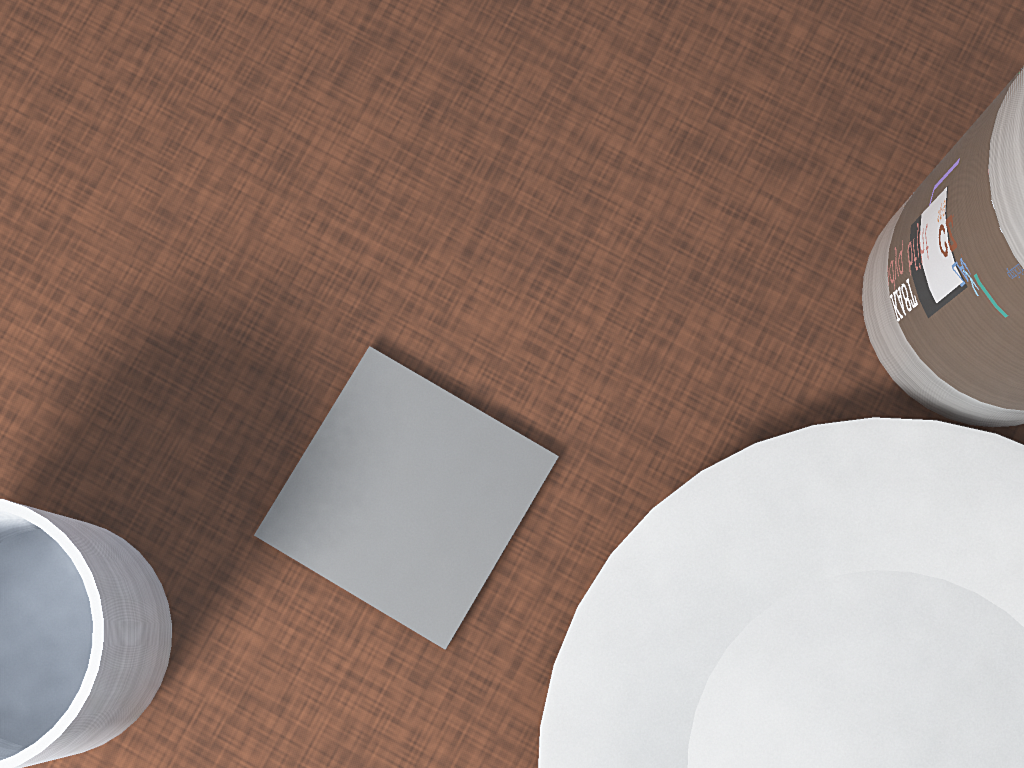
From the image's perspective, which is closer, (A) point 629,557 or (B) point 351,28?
(A) point 629,557

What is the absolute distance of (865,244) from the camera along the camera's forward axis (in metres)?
0.57

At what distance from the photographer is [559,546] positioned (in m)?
0.55

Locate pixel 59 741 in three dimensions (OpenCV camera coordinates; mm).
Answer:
(-128, 101, 463)

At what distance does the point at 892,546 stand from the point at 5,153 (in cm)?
33.4

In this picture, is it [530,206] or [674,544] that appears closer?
[674,544]

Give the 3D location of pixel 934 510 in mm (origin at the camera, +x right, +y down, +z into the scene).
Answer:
(140, 42, 543)

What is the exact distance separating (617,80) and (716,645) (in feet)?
0.65

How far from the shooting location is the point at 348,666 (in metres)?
0.55

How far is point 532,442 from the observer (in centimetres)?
55.4

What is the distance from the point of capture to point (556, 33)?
0.58 metres

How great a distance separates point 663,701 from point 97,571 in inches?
7.40

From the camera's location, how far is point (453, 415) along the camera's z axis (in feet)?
1.82

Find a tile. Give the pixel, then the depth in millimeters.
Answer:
[407, 497], 551 millimeters

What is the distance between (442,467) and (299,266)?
0.09 metres

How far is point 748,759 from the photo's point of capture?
53.8 centimetres

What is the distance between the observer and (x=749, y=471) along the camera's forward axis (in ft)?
1.77
